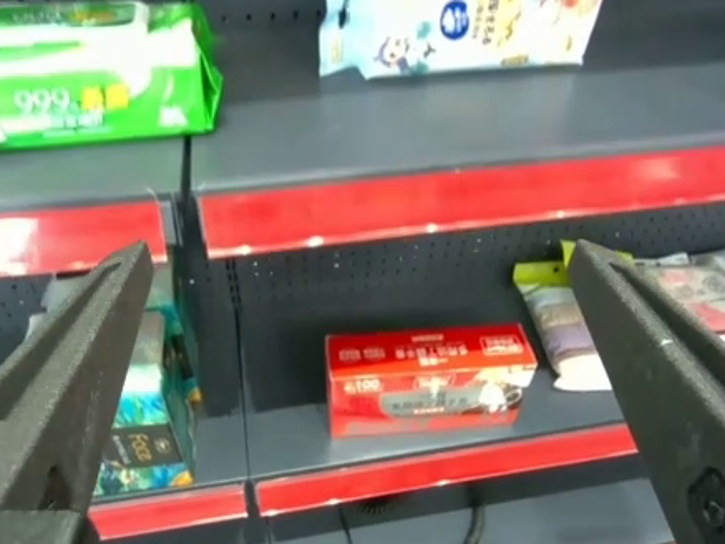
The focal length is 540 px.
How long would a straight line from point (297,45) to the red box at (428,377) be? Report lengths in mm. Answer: roughly 381 millimeters
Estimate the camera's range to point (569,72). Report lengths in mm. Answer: roughly 512 millimeters
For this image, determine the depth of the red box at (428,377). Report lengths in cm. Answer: roughly 62.1 centimeters
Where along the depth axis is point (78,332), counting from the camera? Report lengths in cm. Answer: roughly 9.2 centimeters
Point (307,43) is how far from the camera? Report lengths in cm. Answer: roughly 55.3 centimeters
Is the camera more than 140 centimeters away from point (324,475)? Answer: no
